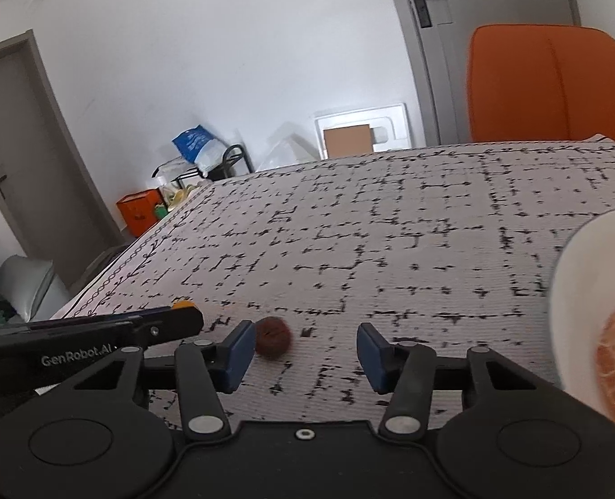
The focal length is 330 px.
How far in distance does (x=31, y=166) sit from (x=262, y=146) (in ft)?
5.720

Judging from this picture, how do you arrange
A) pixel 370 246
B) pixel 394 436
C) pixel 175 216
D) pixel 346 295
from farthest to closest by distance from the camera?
pixel 175 216
pixel 370 246
pixel 346 295
pixel 394 436

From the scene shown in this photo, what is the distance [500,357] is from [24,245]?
2671mm

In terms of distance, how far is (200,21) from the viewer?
1.433 m

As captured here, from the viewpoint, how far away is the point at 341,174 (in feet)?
1.299

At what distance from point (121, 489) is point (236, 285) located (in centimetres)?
22.6

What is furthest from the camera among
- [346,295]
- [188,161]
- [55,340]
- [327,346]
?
[188,161]

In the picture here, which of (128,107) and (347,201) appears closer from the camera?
(347,201)

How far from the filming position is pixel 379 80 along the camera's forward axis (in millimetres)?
1396

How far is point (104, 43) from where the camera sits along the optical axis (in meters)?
1.613

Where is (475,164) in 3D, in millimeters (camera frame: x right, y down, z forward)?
(180, -91, 320)

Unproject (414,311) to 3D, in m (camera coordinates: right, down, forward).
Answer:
(0.064, 0.037, 0.190)

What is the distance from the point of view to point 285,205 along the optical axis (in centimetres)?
36.4

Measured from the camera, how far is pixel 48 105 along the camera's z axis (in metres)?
1.767

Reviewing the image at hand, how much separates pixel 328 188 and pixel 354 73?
1306mm

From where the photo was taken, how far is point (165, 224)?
43.5 centimetres

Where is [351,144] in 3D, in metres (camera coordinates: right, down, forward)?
(0.218, -0.513, 1.578)

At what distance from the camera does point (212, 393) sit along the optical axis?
0.068m

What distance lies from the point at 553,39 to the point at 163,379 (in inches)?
30.95

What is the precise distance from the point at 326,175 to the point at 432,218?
178mm

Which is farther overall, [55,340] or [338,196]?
[338,196]

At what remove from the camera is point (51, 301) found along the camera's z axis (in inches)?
46.00

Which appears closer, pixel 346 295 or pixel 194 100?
pixel 346 295
